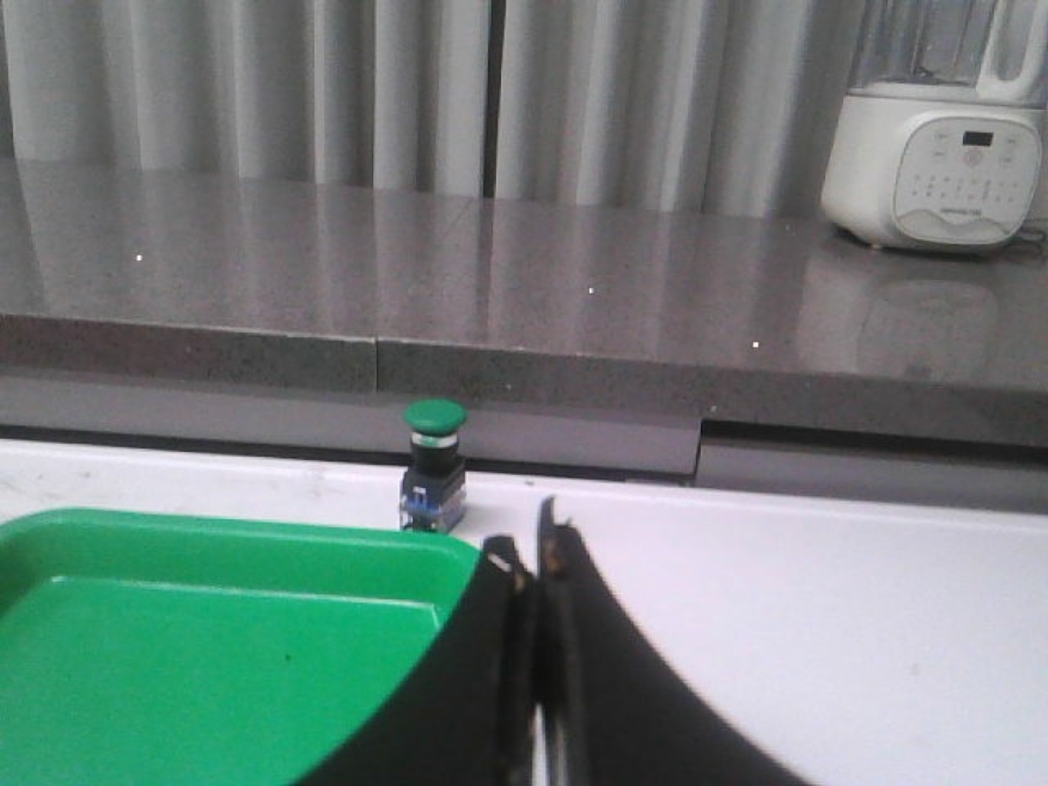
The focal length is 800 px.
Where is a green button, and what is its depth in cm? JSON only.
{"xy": [431, 416], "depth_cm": 47.2}
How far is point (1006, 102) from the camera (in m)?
0.812
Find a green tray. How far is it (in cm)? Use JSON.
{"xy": [180, 650], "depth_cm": 38.2}
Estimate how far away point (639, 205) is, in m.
1.144
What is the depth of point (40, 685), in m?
0.355
